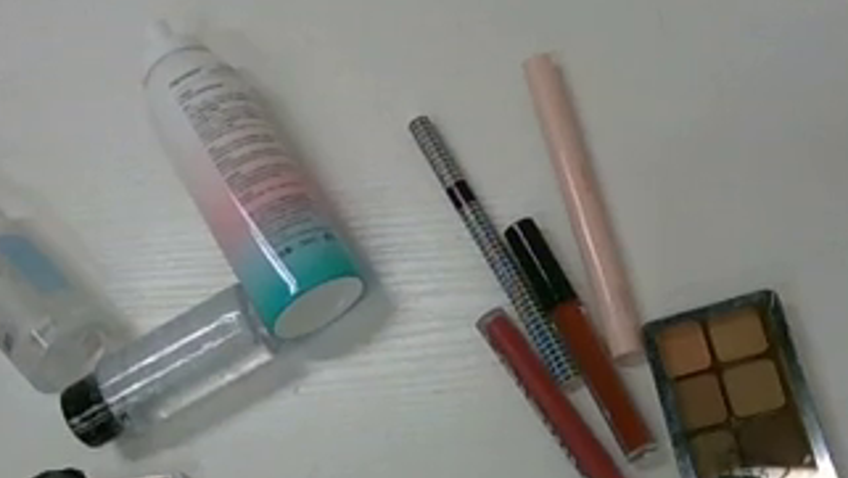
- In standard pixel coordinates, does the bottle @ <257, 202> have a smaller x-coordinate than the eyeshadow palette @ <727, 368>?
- Yes.
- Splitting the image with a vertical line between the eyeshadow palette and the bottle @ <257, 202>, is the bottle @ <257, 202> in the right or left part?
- Left.
